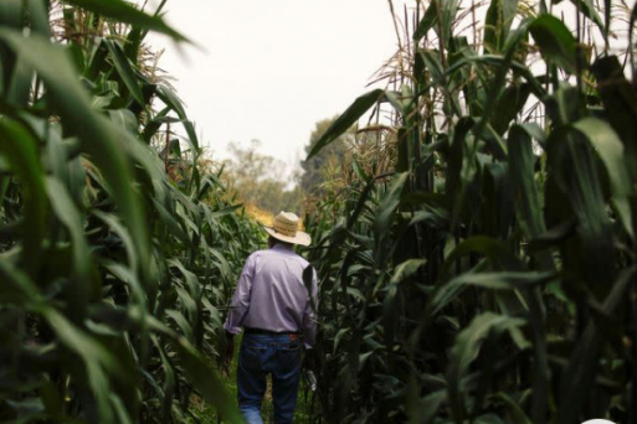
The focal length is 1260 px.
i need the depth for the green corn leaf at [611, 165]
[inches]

169.5 inches.

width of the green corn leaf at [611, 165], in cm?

6.7 centimetres.

